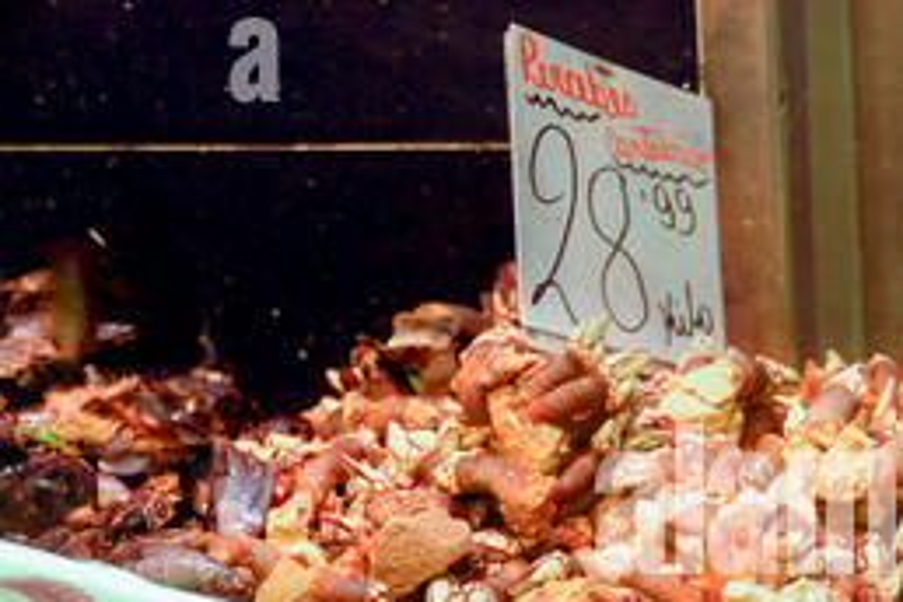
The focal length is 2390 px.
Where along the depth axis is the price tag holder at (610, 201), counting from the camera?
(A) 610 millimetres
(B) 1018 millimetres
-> B
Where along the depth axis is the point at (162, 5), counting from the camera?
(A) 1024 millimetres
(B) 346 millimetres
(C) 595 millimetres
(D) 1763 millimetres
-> A
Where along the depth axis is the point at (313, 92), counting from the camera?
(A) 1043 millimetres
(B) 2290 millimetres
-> A
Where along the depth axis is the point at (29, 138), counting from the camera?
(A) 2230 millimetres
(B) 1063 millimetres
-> B
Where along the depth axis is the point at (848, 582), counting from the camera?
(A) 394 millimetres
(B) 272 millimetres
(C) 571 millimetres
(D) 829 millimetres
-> D
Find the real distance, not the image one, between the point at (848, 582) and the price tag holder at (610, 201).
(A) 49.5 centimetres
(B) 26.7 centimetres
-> B
